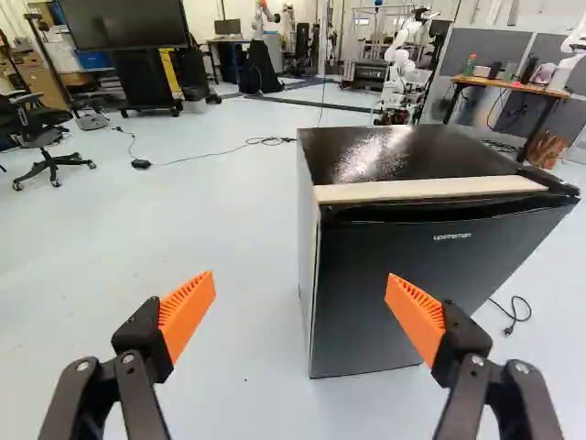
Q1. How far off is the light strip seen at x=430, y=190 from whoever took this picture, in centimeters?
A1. Roughly 38.5 centimeters.

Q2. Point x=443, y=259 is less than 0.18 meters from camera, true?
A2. No.

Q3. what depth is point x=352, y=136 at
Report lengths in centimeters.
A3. Roughly 59.5 centimeters.

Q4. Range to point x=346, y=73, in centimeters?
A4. Roughly 568.9 centimeters.

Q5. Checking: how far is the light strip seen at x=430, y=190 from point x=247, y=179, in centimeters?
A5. Roughly 192.1 centimeters.

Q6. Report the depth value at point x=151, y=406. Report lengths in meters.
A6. Roughly 0.083 meters.

